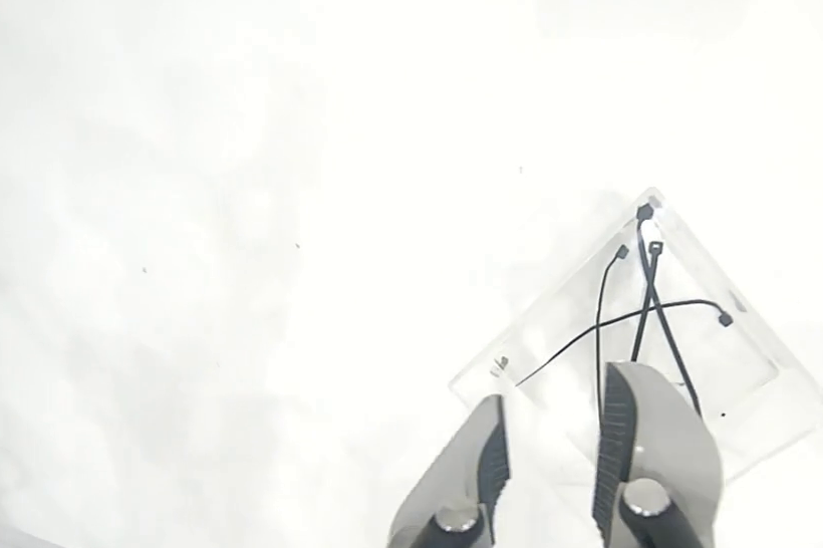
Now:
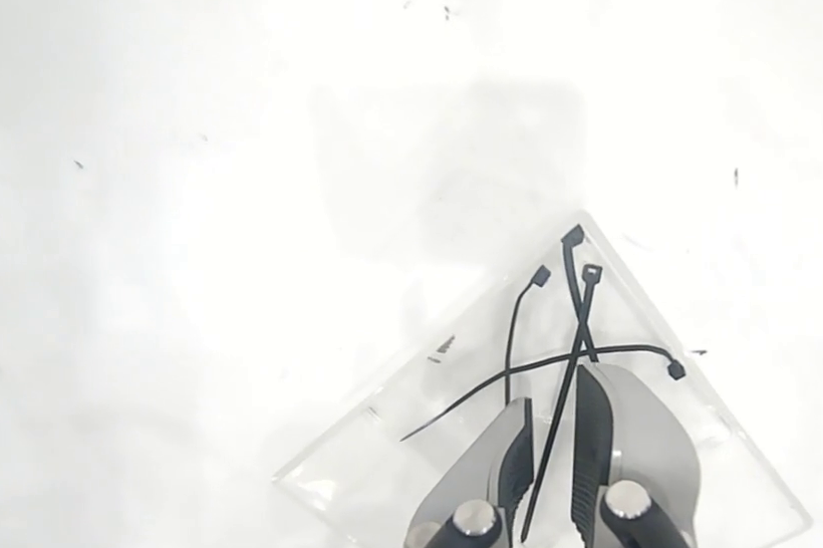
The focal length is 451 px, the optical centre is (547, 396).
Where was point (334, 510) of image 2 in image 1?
[415, 488]
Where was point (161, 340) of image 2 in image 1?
[326, 358]
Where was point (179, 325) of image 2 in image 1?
[339, 349]
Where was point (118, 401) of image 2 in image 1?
[291, 396]
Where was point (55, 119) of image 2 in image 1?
[296, 227]
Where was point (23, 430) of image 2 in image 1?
[228, 411]
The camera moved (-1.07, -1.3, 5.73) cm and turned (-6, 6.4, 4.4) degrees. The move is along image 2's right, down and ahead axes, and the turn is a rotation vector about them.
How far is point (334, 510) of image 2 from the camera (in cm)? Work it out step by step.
In image 1: (415, 488)
Lens distortion: small
Corrected for the turn = (415, 488) rotated by (6, -6.4, -4.4) degrees = (367, 454)
Disparity in y = 454 - 510 = -56 px
Pixels from centre = 454 - 396 = 58 px
Depth = (focal length * move down - pixels from centre * move ahead) / disparity = (451 * (-1.3) - 58 * 5.73) / (-56) = (-586.3 - 332.34) / (-56) = -918.64 / (-56) = 16.4 cm
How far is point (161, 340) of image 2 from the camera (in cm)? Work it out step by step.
In image 1: (326, 358)
Lens distortion: small
Corrected for the turn = (326, 358) rotated by (6, -6.4, -4.4) degrees = (252, 326)
Disparity in x = 252 - 161 = 91 px
Pixels from centre = 252 - 547 = -295 px
Depth = (focal length * move right - pixels from centre * move ahead) / disparity = (451 * (-1.07) - (-295) * 5.73) / 91 = (-482.57 - (-1690.35)) / 91 = 1207.78 / 91 = 13.3 cm
